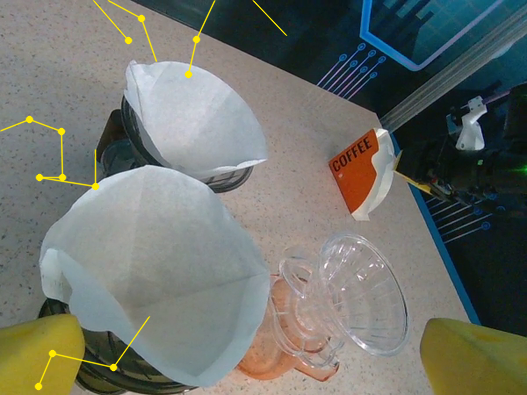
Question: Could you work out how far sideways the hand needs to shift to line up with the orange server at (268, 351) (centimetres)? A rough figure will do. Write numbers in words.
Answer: Two centimetres to the right

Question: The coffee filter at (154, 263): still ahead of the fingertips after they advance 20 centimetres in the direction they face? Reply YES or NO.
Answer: NO

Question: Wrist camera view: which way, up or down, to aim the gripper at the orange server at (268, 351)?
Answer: Down

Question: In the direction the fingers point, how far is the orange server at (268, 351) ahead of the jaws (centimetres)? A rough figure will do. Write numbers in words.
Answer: Twenty centimetres

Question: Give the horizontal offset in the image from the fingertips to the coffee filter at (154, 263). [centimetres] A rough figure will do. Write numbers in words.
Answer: Six centimetres to the left

